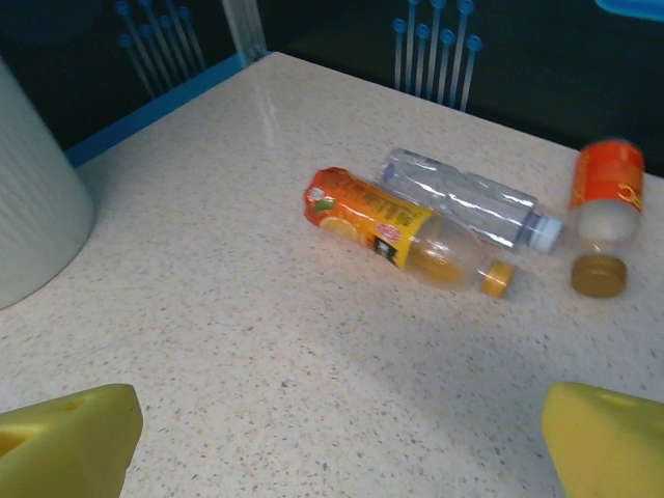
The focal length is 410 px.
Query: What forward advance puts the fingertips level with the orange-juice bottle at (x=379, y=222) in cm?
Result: 26.9 cm.
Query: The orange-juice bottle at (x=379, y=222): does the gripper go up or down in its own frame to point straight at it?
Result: Down.
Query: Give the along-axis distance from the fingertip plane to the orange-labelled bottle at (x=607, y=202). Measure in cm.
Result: 26.6 cm.
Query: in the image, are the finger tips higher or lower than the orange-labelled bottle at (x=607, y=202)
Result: Lower.
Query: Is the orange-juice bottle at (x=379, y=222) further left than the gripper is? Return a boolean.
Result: False
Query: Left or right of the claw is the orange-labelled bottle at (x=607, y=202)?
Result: Right.
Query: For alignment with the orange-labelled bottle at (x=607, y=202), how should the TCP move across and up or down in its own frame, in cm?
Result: 23.6 cm right, 4.3 cm down.
